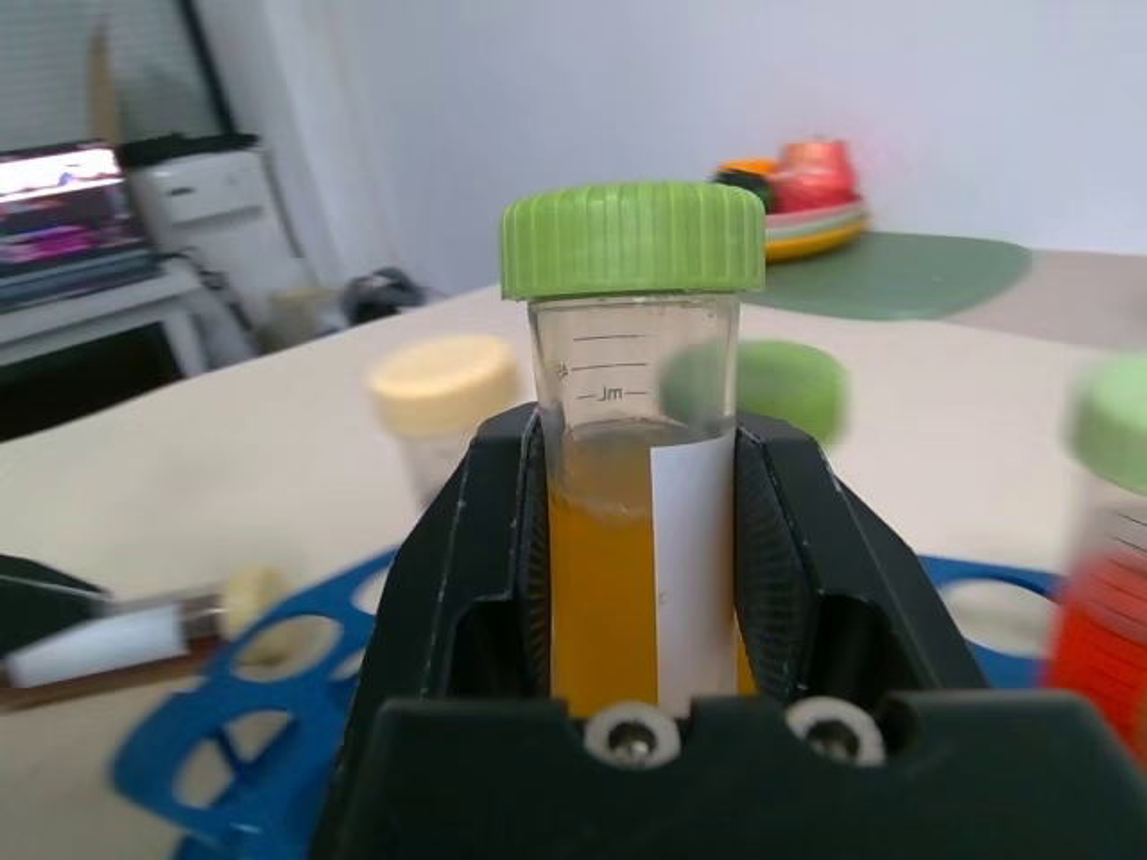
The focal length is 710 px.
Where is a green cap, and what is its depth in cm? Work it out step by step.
Position in the image: (638, 237)
Endpoints: (502, 244), (762, 234)
Size in the image = sqrt((762 - 502)^2 + (244 - 234)^2) = 260 px
Physical size: about 3.0 cm
Depth = focal length * physical size / size in the image = 710 * 3.0 / 260 = 8.2 cm
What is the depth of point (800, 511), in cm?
7.2
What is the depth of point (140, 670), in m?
0.238
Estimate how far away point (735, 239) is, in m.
0.078
